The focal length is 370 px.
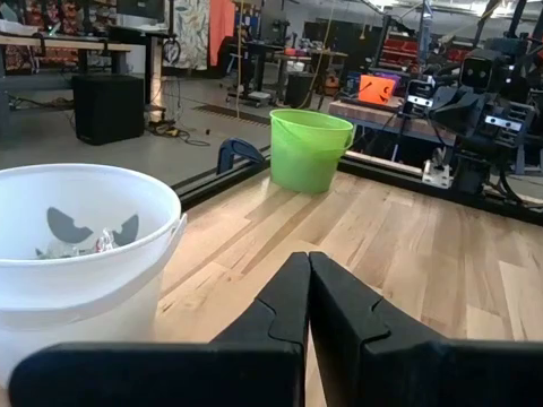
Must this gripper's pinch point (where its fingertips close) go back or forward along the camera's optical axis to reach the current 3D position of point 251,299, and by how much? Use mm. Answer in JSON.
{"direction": "forward", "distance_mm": 246}

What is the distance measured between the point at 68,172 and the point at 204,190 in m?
0.26

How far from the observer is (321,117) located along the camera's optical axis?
710 millimetres

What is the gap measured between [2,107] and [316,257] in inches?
151.11

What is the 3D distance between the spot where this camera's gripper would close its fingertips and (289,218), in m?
0.42

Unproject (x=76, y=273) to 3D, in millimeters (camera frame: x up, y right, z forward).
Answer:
(-36, -100, 188)

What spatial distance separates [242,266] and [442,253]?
0.28 meters

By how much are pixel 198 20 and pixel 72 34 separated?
5.731 ft

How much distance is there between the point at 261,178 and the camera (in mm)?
664

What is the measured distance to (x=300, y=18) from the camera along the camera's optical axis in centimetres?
494.1

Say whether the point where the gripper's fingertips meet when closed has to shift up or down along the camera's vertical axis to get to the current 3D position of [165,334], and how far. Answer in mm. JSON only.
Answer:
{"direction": "down", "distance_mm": 87}

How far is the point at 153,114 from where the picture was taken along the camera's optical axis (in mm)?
4412

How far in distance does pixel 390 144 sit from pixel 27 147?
2966mm

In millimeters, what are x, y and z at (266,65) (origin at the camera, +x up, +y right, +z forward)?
(2044, -73, 5421)

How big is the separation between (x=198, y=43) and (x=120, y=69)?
1.22 m

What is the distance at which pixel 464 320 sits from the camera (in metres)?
0.37

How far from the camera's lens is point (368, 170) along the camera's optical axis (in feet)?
2.47

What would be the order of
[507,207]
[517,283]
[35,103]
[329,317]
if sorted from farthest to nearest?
[35,103] → [507,207] → [517,283] → [329,317]

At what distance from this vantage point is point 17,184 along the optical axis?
277 millimetres

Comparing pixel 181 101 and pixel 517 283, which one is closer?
pixel 517 283

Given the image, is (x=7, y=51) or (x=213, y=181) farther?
(x=7, y=51)

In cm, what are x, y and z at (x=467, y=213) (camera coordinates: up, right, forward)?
(-1.8, 35.4, 65.1)

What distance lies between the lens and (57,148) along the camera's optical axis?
10.501ft

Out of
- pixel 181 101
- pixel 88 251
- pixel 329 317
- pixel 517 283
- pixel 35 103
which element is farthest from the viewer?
pixel 181 101

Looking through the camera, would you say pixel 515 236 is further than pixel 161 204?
Yes

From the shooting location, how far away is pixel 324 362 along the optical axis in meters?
0.09

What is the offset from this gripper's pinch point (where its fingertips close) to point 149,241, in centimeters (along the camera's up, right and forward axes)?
(-0.2, -8.3, 10.7)
